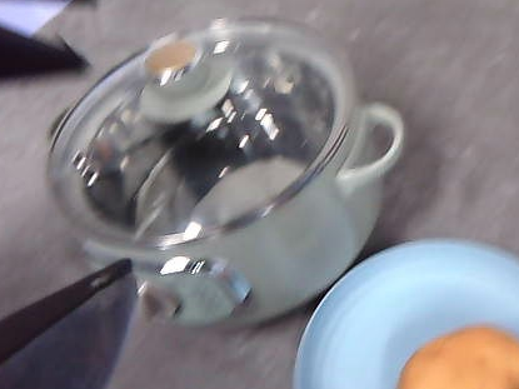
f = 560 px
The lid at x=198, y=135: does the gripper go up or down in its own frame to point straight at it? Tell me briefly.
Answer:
It's down.
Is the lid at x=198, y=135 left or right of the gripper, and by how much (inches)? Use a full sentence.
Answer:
The side-to-side move that centers the gripper on the lid at x=198, y=135 is 5 in left.
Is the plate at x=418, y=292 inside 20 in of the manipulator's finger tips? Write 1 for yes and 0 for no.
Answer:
1
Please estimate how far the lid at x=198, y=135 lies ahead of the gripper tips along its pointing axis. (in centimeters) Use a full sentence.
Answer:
The axial distance from the jaws to the lid at x=198, y=135 is 40 cm.
